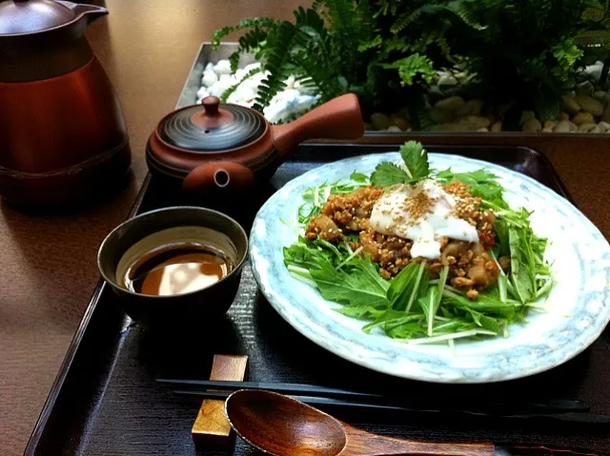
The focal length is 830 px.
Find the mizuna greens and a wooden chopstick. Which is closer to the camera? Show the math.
Mizuna greens: pixel (415, 284), depth: about 52.4 cm
Wooden chopstick: pixel (394, 401), depth: about 47.1 cm
Compare the depths: 47.1 < 52.4
Closer: wooden chopstick
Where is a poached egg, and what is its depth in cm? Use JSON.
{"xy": [420, 217], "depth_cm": 54.6}
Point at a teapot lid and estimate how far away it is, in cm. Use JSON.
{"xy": [212, 127], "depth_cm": 61.3}
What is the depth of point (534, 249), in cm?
56.0
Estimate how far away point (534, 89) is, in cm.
76.7
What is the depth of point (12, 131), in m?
0.58
